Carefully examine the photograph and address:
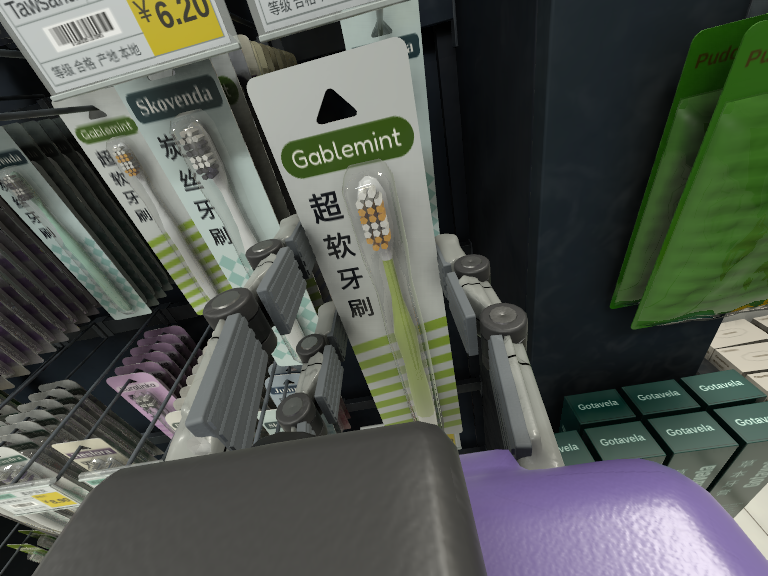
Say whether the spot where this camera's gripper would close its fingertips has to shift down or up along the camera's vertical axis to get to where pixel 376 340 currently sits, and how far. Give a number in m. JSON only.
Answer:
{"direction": "down", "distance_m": 0.032}

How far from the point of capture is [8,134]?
0.310 meters

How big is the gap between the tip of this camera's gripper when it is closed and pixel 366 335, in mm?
41

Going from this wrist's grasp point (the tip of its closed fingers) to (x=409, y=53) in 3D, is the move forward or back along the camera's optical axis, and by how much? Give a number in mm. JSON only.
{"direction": "forward", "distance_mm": 81}

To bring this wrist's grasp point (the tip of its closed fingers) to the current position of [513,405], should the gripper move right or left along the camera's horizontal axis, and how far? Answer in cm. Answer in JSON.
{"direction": "right", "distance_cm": 3.3}

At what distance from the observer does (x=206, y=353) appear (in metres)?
0.078

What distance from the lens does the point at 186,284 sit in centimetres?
38.0

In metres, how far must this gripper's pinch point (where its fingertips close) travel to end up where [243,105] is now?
0.140

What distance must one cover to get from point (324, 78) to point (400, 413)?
8.05 inches

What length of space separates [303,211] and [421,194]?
0.051 m

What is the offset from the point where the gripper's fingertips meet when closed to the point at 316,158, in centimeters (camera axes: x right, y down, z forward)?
(-2.6, -4.9, -3.0)

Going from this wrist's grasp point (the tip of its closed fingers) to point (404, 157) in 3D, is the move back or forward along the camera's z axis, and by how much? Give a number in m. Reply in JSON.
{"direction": "back", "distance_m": 0.032}

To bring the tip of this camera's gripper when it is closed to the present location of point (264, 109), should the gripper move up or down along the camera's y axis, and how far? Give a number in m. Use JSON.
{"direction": "up", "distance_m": 0.063}

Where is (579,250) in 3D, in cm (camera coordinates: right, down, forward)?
(16.4, -3.1, 26.5)

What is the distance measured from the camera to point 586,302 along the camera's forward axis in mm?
296

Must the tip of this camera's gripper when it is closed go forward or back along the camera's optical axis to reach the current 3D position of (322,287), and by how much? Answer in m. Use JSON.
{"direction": "forward", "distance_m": 0.141}

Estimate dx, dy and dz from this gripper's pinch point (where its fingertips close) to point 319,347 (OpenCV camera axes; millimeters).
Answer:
(-30, 30, -3)

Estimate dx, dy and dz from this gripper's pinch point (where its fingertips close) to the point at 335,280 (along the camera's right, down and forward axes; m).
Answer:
(-0.024, -0.002, 0.005)

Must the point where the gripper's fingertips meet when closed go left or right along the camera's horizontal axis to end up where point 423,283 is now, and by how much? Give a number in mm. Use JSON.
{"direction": "right", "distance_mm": 21}

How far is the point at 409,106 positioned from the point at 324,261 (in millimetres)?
76
